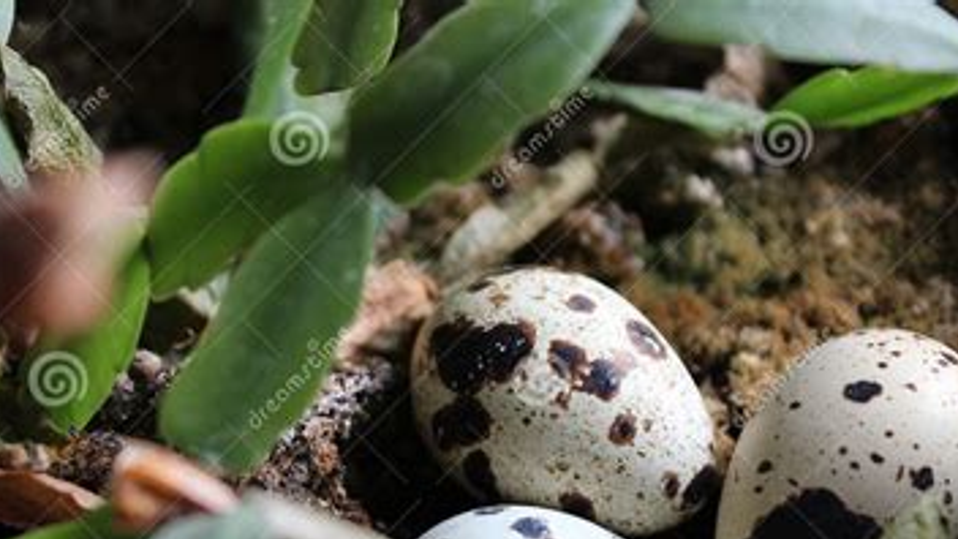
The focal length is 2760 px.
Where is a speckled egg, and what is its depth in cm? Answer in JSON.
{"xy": [562, 401], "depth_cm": 28.5}
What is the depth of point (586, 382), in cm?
28.5
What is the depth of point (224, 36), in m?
0.357
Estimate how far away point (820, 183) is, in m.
0.341
